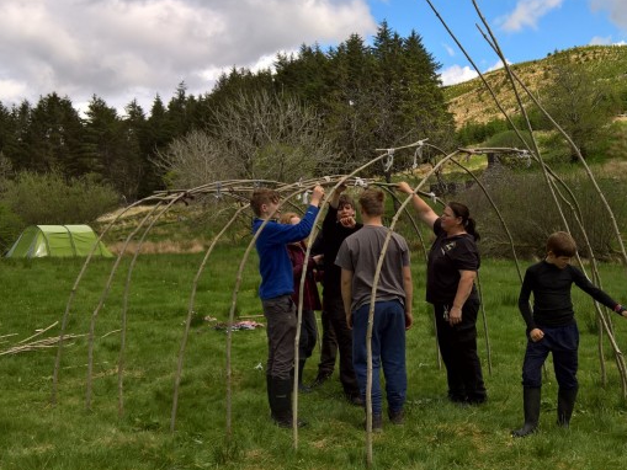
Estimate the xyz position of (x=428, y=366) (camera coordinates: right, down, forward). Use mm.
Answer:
(1467, 1669, 8311)

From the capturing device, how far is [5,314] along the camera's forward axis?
41.4 ft

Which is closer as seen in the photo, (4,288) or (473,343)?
(473,343)

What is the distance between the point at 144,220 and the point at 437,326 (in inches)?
136

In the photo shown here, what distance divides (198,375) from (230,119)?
80.0 feet

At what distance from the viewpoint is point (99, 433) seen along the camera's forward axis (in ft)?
20.3

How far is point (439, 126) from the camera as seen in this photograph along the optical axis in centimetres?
3686

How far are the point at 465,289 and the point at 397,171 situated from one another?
31906 millimetres

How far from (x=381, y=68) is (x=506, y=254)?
21.2 m

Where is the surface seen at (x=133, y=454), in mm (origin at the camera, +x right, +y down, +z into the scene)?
(-1443, 1790, 5650)

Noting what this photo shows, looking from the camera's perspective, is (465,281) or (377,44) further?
(377,44)

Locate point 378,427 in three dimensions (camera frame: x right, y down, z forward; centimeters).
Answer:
(59, 171, 586)

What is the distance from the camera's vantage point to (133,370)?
8742 millimetres

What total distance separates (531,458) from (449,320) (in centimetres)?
147

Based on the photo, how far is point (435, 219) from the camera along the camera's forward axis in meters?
6.46

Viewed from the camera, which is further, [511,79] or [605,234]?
[605,234]

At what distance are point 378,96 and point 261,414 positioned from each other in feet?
104

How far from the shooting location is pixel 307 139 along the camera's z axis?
95.8 feet

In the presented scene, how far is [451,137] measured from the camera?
34.5 metres

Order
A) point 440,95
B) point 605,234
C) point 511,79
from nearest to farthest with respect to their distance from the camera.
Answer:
point 511,79, point 605,234, point 440,95

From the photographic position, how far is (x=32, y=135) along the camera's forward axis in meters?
63.8

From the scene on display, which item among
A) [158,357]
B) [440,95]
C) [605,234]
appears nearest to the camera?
[158,357]

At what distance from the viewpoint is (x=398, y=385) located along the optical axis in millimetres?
5960
